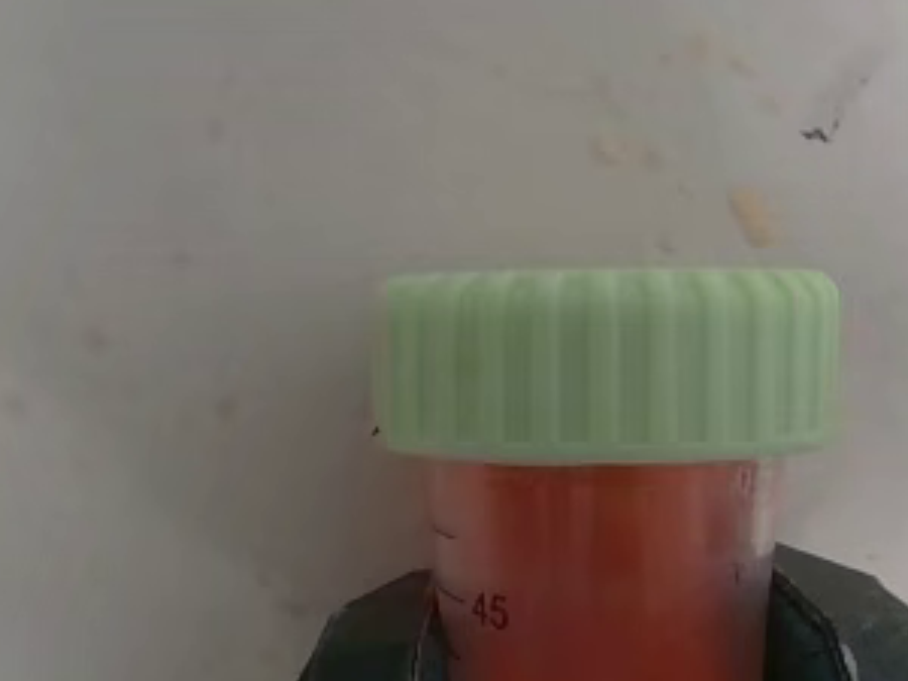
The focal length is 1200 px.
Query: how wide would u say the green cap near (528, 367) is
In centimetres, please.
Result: I'd say 1.2 cm.
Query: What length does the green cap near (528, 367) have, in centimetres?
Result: It comes to about 3.2 cm.
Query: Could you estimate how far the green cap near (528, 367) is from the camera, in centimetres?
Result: That's 7.6 cm.
